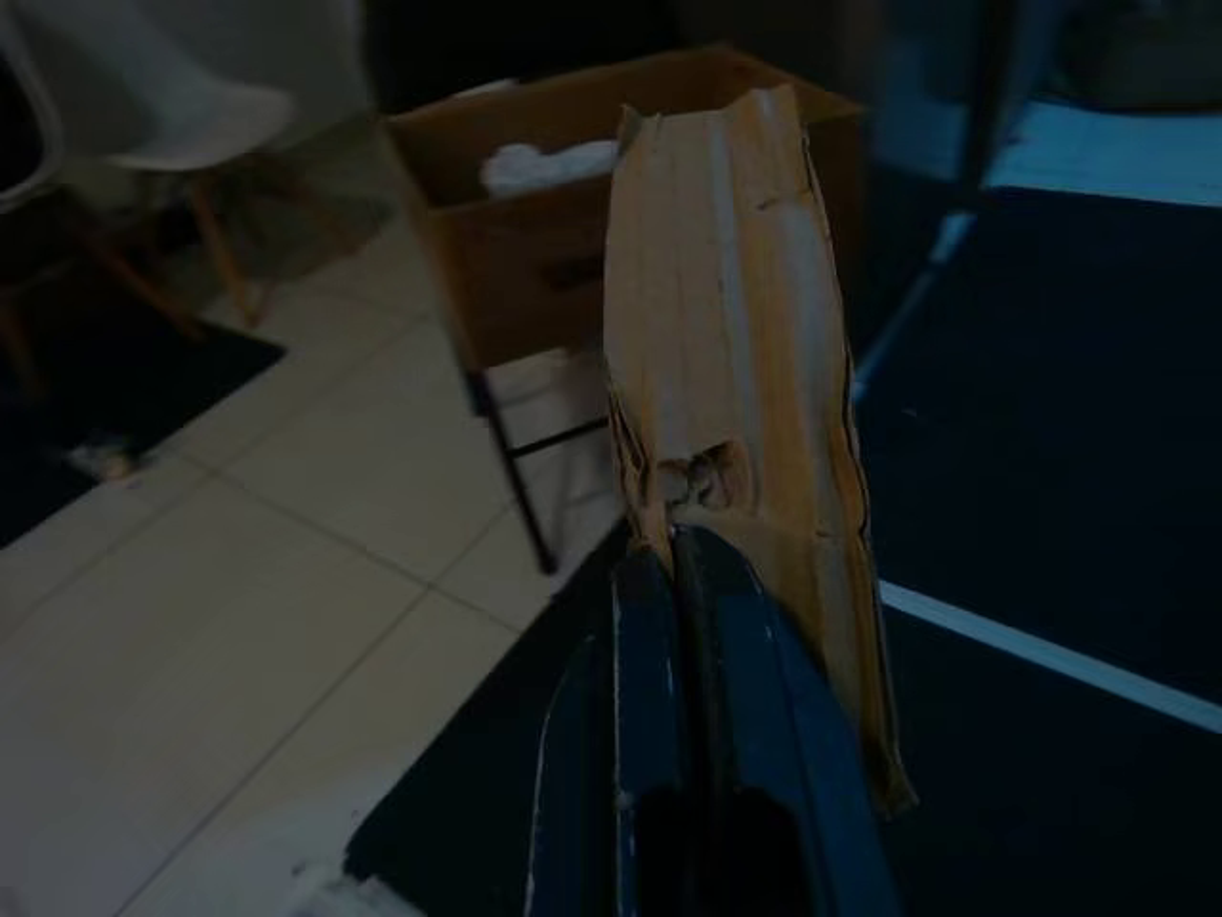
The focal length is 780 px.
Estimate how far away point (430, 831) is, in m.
0.828
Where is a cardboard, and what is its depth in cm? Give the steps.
Pixel: (722, 323)
Endpoints: (621, 479), (856, 446)
Size in pixels = √((856 − 621)² + (479 − 446)²) = 237 px
Physical size ≈ 3.7 cm
Distance = focal length × physical size / size in pixels = 780 × 3.7 / 237 = 12.2 cm
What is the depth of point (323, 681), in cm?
99.5
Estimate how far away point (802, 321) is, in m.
0.125
